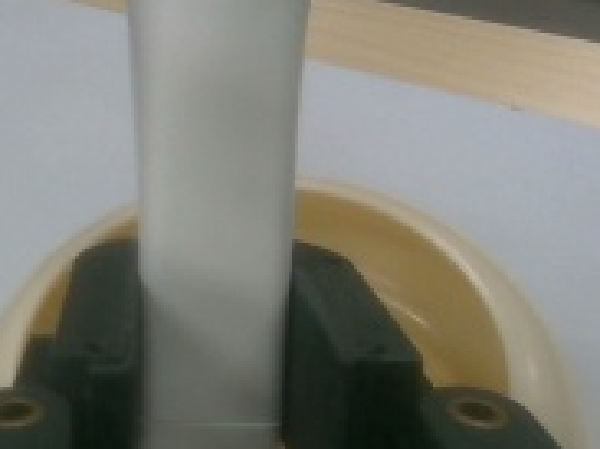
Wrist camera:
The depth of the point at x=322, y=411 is 8 cm.
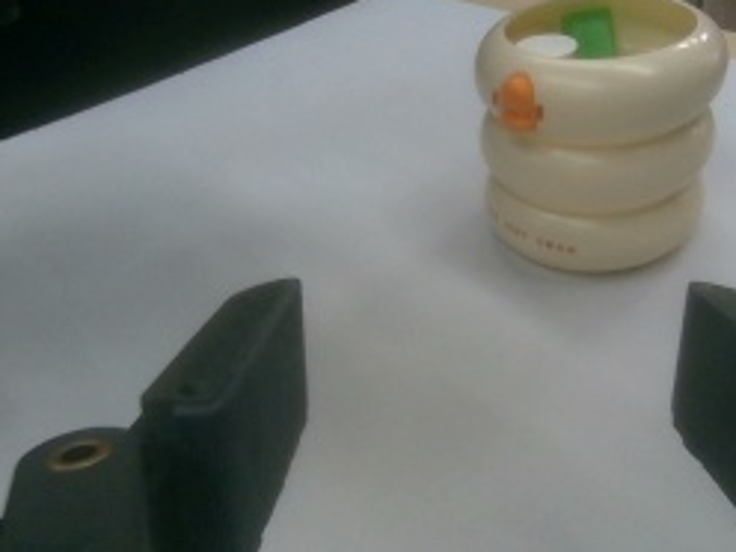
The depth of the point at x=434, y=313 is 29 cm.
